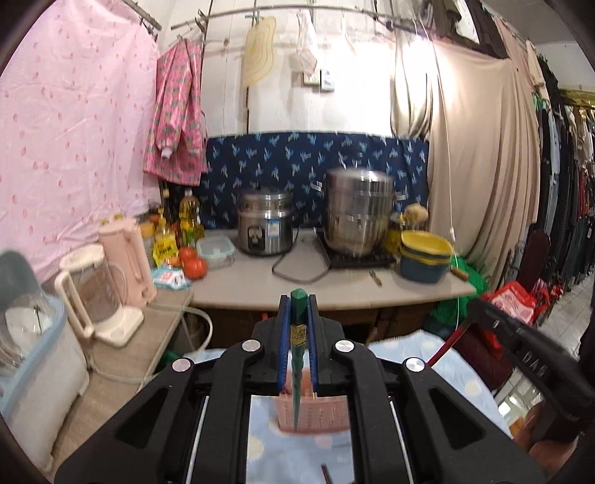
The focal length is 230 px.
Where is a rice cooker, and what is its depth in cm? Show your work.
Location: (266, 231)
Endpoints: (237, 222), (291, 222)
Span in pixels = 291 - 237 = 54 px
Real span: about 22.4 cm
Depth = focal length * real span / span in pixels = 230 * 22.4 / 54 = 95.4 cm
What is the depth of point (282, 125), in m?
1.11
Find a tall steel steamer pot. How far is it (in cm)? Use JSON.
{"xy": [359, 212], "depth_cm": 79.6}
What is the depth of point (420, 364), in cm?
6.0
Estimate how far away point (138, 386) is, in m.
0.31
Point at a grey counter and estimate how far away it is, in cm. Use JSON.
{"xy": [335, 290], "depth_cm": 74.5}
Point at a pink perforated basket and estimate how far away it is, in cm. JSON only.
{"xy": [324, 413], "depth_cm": 28.8}
